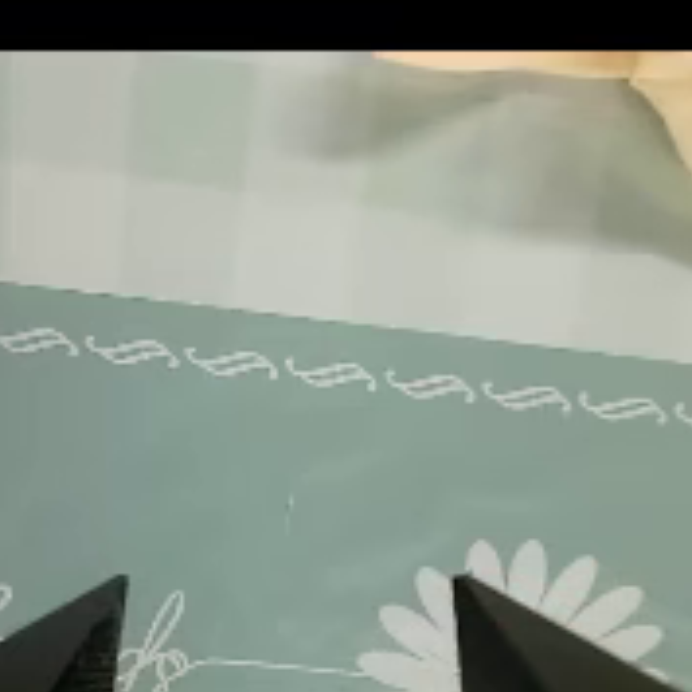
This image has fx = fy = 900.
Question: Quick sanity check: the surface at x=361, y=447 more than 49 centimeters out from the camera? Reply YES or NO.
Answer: NO.

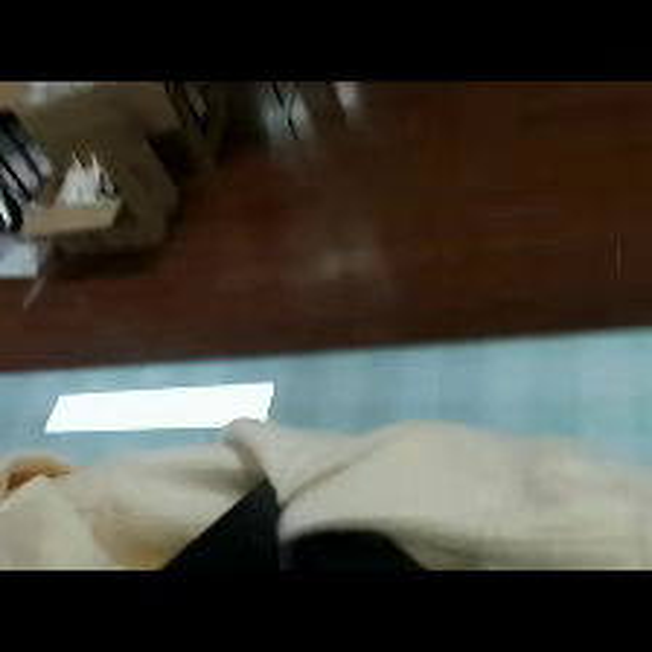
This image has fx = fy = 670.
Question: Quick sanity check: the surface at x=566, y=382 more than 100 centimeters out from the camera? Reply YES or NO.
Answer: NO.

